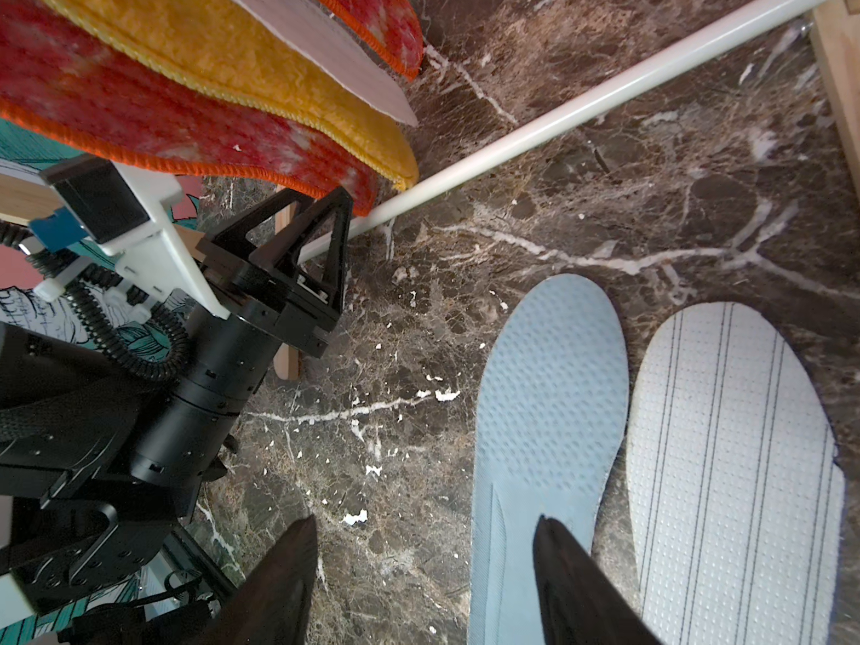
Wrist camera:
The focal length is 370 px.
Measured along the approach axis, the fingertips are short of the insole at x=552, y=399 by 0.111 metres.
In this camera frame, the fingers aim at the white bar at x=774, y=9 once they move up.
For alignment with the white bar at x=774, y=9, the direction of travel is right.
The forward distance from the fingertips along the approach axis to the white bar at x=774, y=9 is 0.131 metres.
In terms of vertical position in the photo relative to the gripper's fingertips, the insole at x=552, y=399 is further up.
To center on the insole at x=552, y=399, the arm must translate right.
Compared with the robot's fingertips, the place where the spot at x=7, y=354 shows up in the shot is higher.
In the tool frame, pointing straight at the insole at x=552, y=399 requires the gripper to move down.
